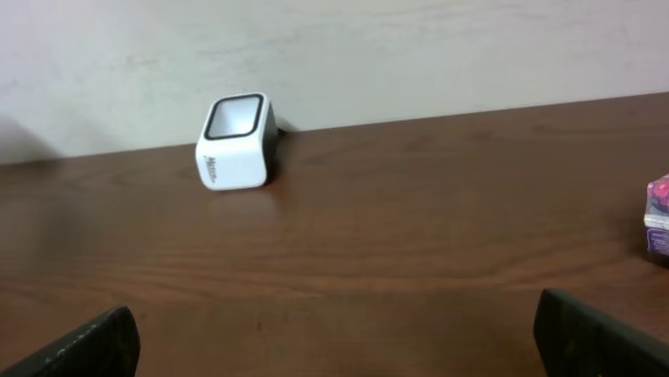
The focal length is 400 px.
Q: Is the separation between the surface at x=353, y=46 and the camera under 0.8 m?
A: yes
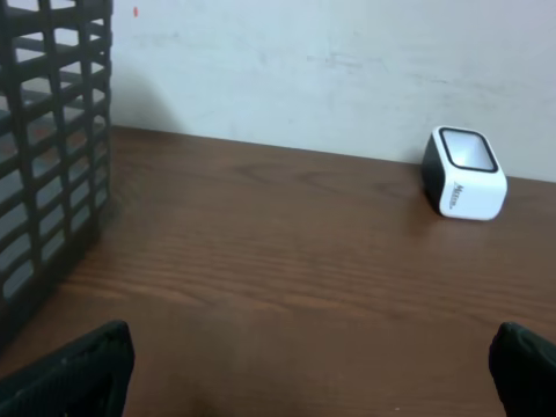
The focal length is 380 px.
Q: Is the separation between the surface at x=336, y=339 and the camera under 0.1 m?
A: no
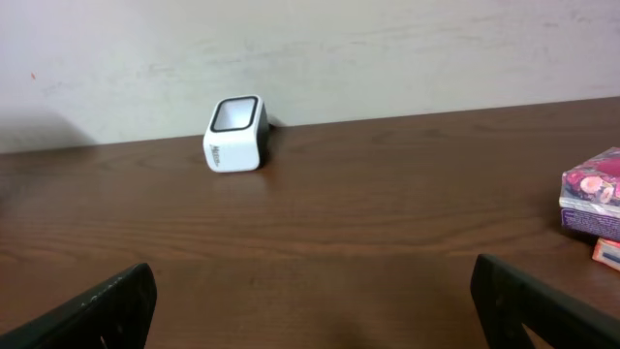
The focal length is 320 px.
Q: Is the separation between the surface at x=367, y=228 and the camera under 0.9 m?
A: yes
